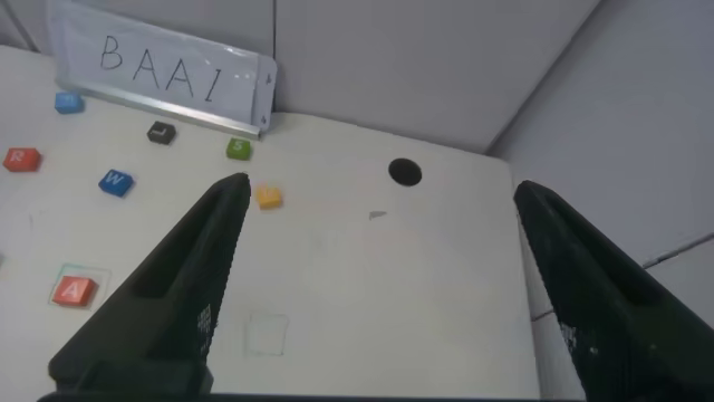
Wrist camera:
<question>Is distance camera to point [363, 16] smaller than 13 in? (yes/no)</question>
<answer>no</answer>
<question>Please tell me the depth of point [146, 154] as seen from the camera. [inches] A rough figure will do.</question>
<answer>about 22 in</answer>
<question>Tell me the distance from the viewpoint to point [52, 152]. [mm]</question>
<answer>about 520 mm</answer>
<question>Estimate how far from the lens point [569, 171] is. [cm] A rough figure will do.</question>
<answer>about 52 cm</answer>
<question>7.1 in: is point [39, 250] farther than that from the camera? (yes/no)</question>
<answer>yes</answer>
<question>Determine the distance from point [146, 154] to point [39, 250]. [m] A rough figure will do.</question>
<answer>about 0.18 m</answer>
